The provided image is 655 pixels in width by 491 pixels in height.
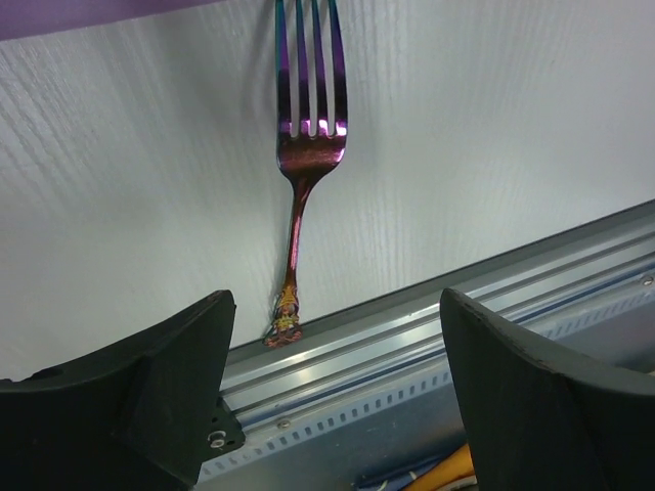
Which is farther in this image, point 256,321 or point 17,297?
point 256,321

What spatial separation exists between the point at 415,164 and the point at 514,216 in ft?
0.31

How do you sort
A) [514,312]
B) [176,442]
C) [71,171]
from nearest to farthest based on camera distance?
[176,442]
[71,171]
[514,312]

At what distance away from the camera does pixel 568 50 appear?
7.13 inches

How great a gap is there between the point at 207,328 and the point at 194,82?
0.08 metres

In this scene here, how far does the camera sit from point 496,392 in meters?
0.09

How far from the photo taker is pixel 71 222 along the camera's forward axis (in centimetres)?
15.5

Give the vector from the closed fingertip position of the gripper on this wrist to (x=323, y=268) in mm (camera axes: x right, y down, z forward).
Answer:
(-6, -7, 72)

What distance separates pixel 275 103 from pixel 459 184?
0.11m

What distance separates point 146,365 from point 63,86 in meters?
0.10

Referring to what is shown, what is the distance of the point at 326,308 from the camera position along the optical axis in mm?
245

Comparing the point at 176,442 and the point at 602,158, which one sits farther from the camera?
the point at 602,158

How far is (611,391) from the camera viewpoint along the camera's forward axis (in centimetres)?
5.4

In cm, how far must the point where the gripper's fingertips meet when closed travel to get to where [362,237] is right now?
7.2

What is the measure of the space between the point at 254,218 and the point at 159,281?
0.06m

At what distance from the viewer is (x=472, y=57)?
167mm

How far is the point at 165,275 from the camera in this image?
0.615ft

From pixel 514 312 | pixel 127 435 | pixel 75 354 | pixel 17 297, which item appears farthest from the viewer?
pixel 514 312

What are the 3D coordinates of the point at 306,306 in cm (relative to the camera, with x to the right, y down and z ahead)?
(-1.6, 3.6, 23.8)

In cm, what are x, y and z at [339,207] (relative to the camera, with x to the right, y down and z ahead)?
(0.3, -1.9, 19.6)

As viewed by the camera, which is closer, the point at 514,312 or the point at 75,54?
the point at 75,54

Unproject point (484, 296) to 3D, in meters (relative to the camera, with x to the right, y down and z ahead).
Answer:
(0.114, 0.037, 0.299)

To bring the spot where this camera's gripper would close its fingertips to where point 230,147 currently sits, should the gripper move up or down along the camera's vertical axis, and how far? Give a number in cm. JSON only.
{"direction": "up", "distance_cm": 5.8}

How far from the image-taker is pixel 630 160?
0.25m

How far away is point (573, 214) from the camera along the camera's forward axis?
271 mm

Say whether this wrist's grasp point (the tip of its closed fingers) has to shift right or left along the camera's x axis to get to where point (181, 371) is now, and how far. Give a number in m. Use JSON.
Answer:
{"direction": "left", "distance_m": 0.039}

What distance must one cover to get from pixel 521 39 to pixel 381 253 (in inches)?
4.81
